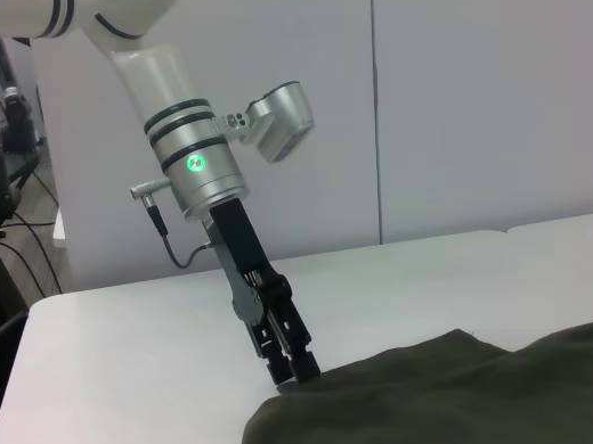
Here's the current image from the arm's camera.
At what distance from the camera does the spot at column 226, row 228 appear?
Depth: 21 in.

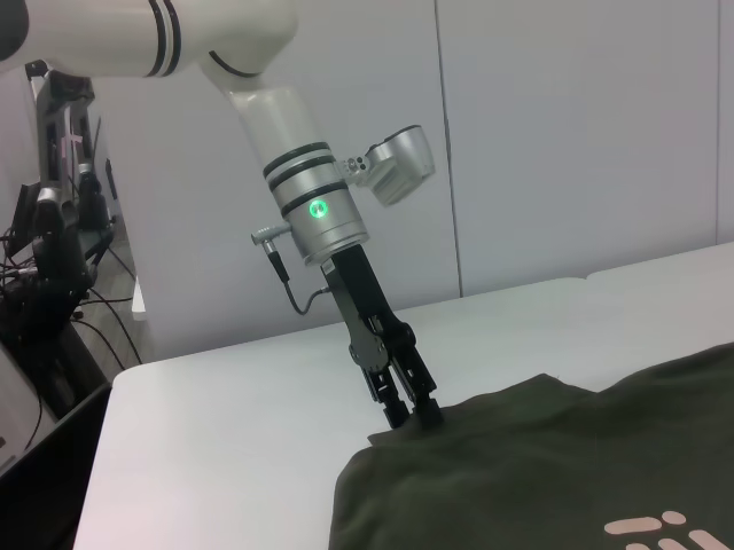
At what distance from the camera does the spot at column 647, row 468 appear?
Depth: 19 in.

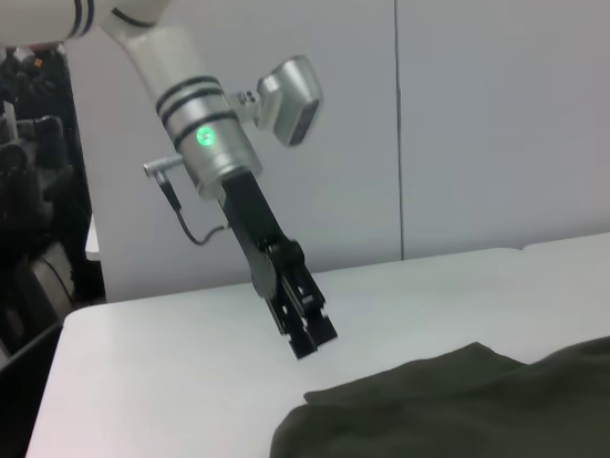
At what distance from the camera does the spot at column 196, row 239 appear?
Depth: 35 in.

